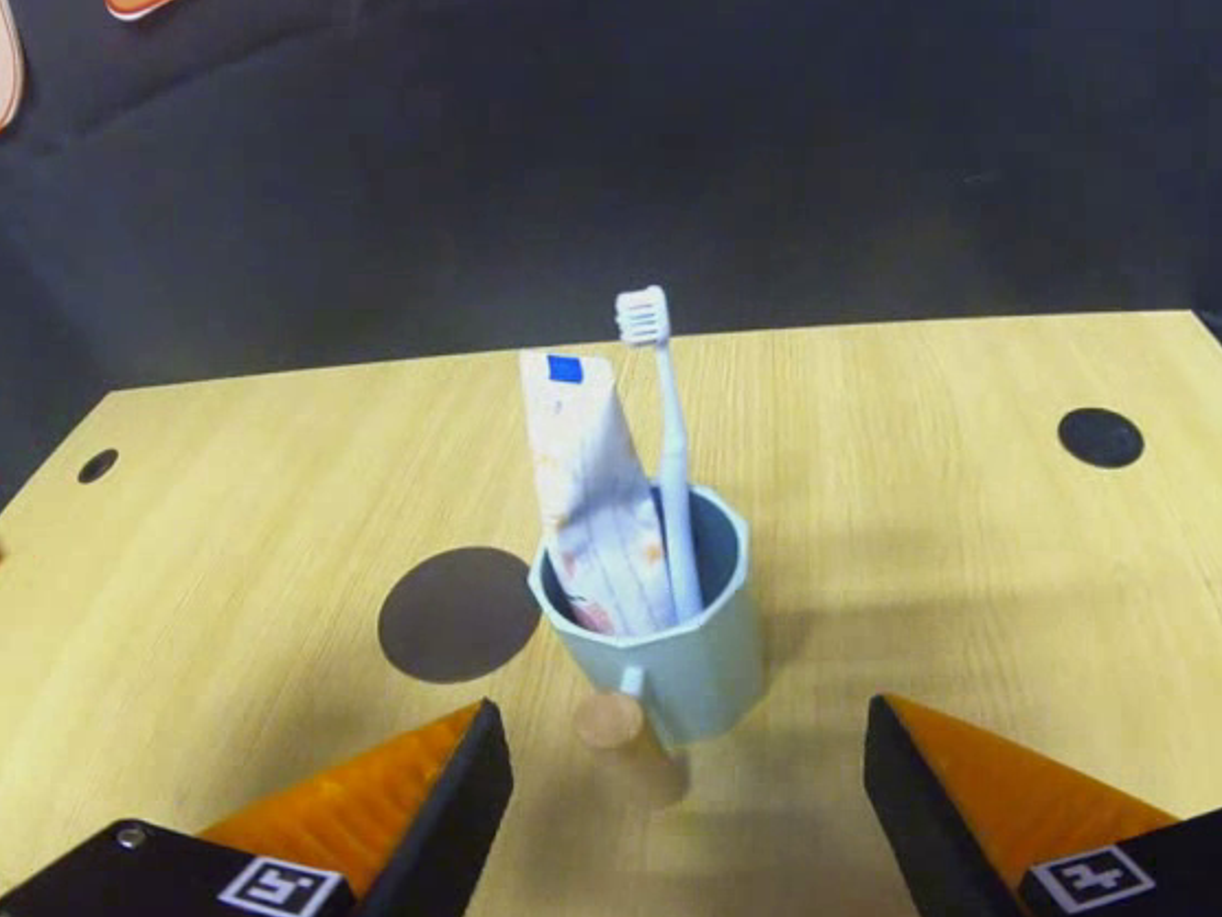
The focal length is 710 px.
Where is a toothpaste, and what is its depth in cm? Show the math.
Pixel: (602, 521)
Edges: (541, 500), (649, 482)
Size in the image = sqrt((649 - 541)^2 + (500 - 482)^2) = 109 px
True size ≈ 3.9 cm
Depth = focal length * true size / size in the image = 710 * 3.9 / 109 = 25.4 cm
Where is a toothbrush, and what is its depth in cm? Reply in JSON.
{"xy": [639, 306], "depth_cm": 23.4}
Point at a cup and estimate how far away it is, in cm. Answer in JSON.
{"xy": [698, 663], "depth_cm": 22.6}
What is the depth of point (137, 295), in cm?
53.0
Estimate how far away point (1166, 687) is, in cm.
23.4
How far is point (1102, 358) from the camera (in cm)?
41.1
